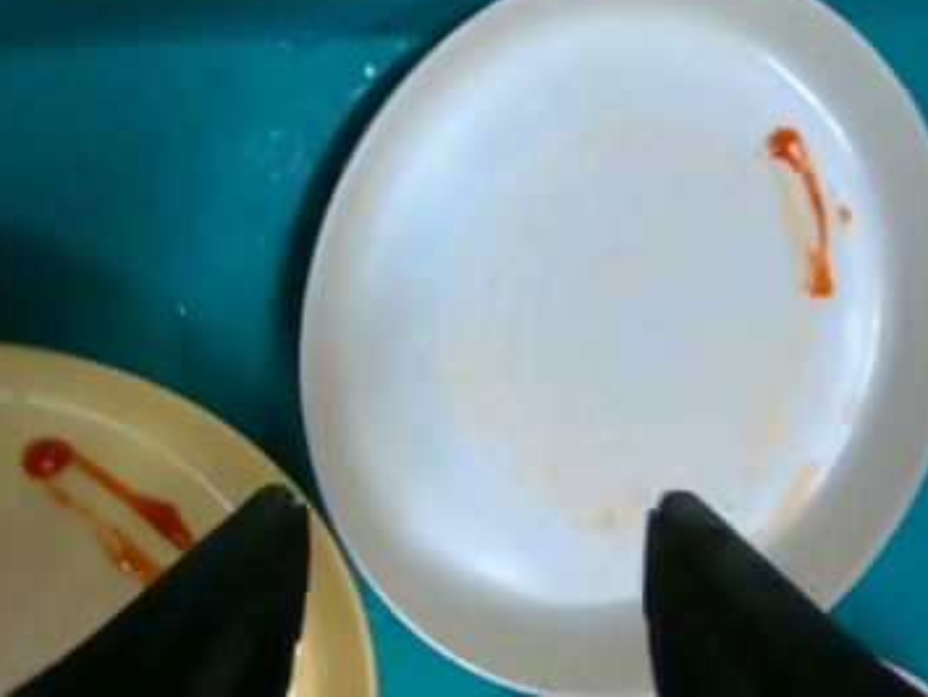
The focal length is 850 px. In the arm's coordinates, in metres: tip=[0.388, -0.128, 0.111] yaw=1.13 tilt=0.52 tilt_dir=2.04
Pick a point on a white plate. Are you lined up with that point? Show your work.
White plate: at (606, 279)
Spot straight below the gripper: (332, 364)
Gap right in the image: about 0.078 m
Gap up in the image: about 0.013 m
Image right, in the arm's axes = (cos(yaw), sin(yaw)) = (cos(1.13), sin(1.13)) = (0.427, 0.904)
Image up, in the arm's axes = (-sin(yaw), cos(yaw)) = (-0.904, 0.427)
Move = gap right * image right + gap up * image up = 0.078 * (0.427, 0.904) + 0.013 * (-0.904, 0.427) = (0.022, 0.076) m
Target = tip + move = (0.388, -0.128) + (0.022, 0.076) = (0.410, -0.052) m
Distance to move = sqrt(0.022^2 + 0.076^2) = 0.079 m
Lined up (within 0.02 m)? 0.079 >= 0.02, so no
